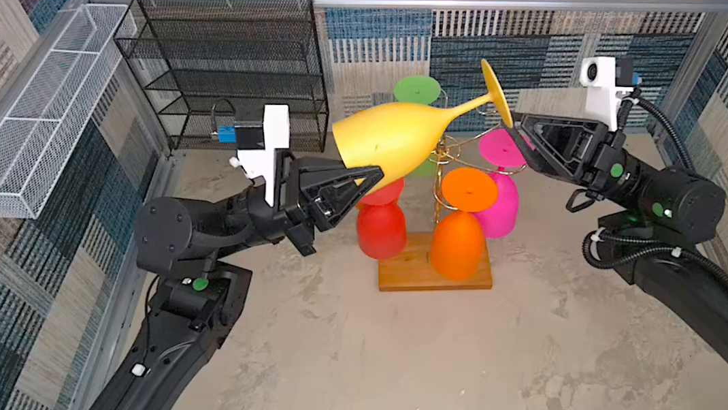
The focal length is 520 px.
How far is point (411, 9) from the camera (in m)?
1.030
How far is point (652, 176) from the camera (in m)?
0.553
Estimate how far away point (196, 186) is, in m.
1.144
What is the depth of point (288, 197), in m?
0.482
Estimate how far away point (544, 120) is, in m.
0.531
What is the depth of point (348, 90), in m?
1.168
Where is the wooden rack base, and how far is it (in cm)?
(412, 269), 99.3 cm
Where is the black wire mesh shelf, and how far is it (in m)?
(188, 59), 1.099 m
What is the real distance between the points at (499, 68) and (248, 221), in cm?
79.0
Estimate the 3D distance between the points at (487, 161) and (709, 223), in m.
0.285
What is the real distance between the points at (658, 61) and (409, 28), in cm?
55.7
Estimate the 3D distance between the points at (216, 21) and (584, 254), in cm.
82.2
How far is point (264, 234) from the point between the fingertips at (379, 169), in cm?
13.2
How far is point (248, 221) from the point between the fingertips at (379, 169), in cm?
13.8
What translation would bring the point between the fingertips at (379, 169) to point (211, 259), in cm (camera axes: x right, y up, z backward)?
-15.9, -8.6, 2.3
